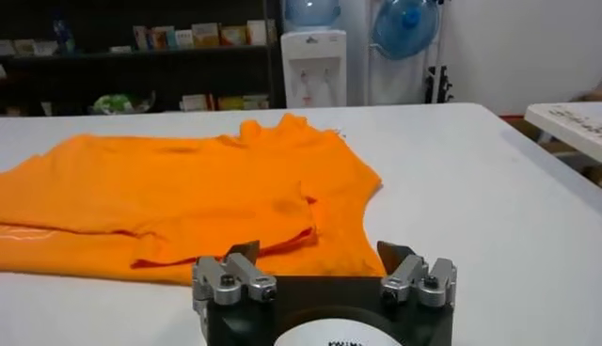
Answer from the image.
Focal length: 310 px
**Give me the depth of the point at (550,84). Answer in a sentence.**
The point at (550,84) appears at a camera distance of 1704 millimeters.

**Camera-to-point at (7,103) range? Answer in a sentence.**
The camera is separated from the point at (7,103) by 1978 millimeters.

**Relative to the point at (140,157), how far back does the point at (229,102) sit? Answer in a sentence.**
The offset in depth of the point at (229,102) relative to the point at (140,157) is 1350 millimeters.

